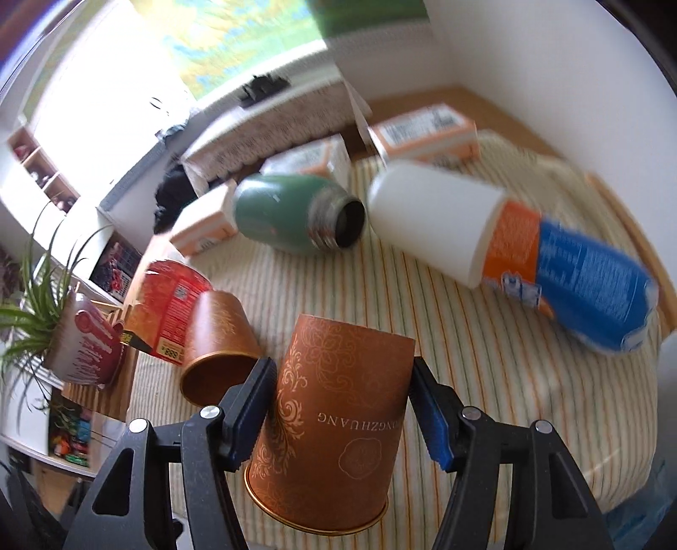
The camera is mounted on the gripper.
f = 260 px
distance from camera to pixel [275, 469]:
0.080 meters.
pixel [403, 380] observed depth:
0.095 meters.
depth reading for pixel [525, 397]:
0.127 meters.
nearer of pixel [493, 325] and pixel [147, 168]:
Pixel [493, 325].
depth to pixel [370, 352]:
0.090 meters.
